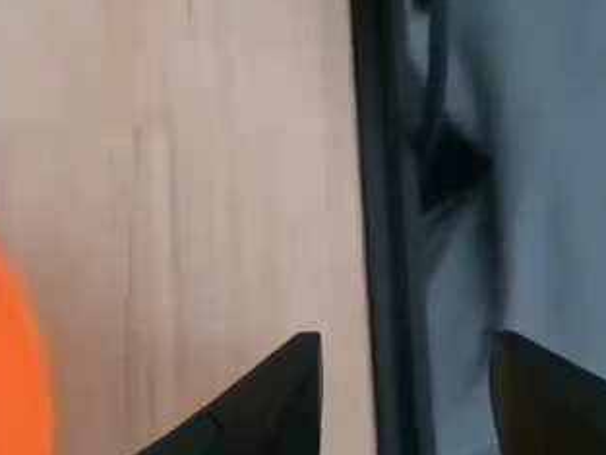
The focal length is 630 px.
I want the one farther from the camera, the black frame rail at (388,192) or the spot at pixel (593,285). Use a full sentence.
Between the black frame rail at (388,192) and the spot at pixel (593,285), the object deeper in the scene is the spot at pixel (593,285).
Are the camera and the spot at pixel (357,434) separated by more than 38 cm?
No.
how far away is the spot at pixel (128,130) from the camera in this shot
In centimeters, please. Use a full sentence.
The spot at pixel (128,130) is at a depth of 17.3 cm.
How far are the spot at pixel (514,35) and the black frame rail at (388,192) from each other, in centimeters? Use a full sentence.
The real-world distance between the spot at pixel (514,35) and the black frame rail at (388,192) is approximately 31.6 cm.
